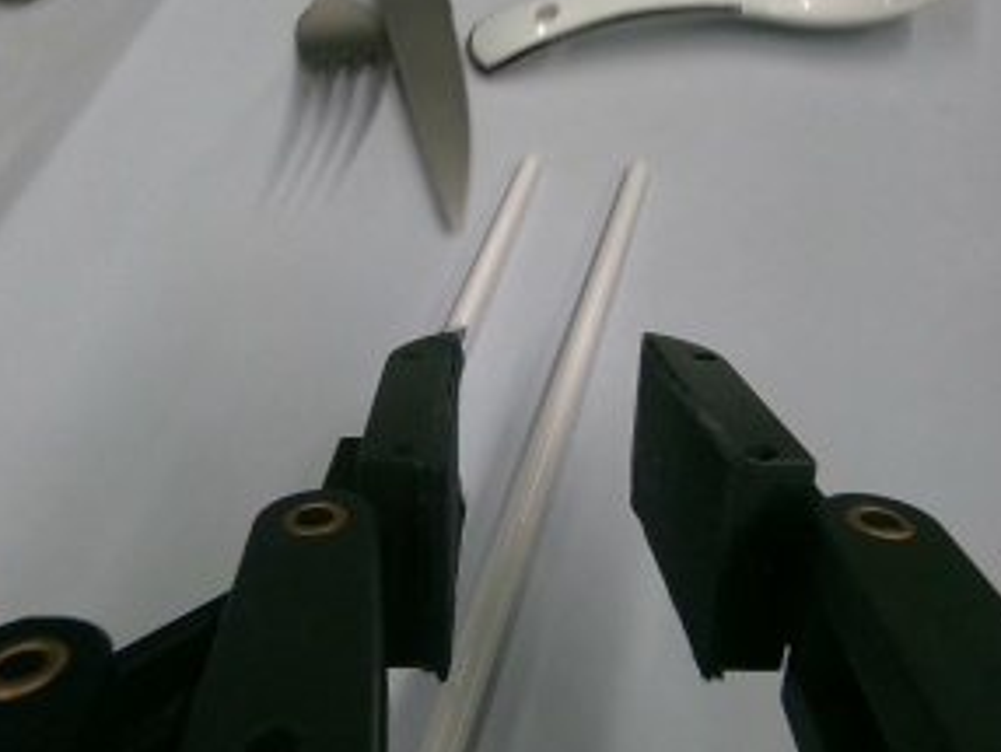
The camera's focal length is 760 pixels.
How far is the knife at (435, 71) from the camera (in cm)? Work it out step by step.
Physical size ≈ 1.6 cm
Endpoints: (399, 82), (460, 65)
Size in the image = √((460 − 399)² + (82 − 65)²) = 63 px
Distance = focal length × physical size ÷ size in the image = 760 × 1.6 ÷ 63 = 19.3 cm
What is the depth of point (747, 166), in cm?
18.1
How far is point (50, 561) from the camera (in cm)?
13.6
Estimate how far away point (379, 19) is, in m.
0.197
